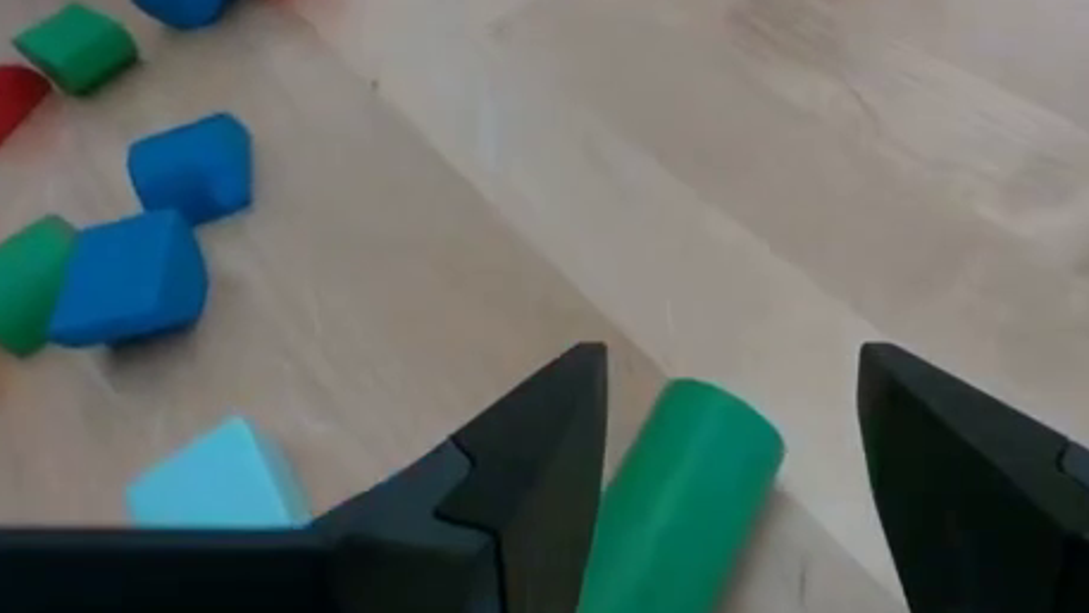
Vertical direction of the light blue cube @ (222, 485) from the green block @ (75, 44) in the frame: down
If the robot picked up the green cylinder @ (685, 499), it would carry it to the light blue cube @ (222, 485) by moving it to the left in the frame.
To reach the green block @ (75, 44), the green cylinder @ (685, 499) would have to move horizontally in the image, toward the left.
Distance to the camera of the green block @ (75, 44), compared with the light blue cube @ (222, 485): farther.
